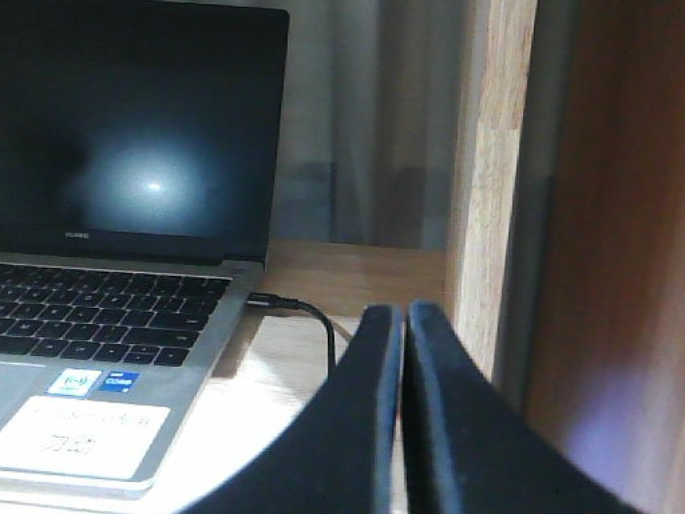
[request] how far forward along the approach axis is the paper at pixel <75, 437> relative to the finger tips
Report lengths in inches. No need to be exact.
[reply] 7
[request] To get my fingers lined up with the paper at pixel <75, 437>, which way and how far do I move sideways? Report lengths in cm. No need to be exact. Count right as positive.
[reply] -17
